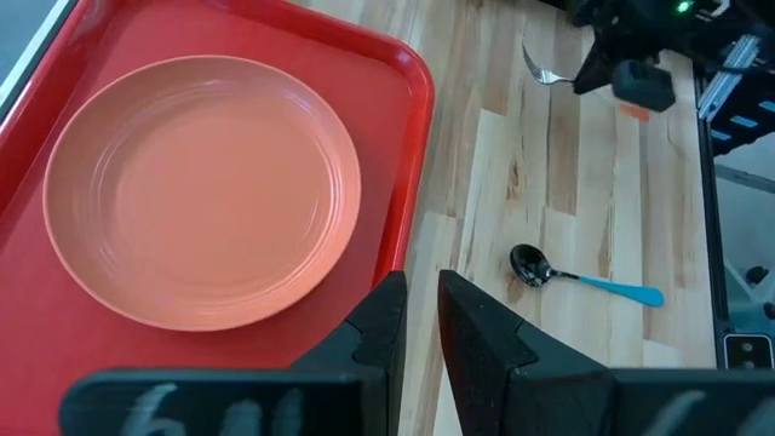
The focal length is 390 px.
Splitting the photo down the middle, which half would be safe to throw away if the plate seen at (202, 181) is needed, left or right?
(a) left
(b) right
b

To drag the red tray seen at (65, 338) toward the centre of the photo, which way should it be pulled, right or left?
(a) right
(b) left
a

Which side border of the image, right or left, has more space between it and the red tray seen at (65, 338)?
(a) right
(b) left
a

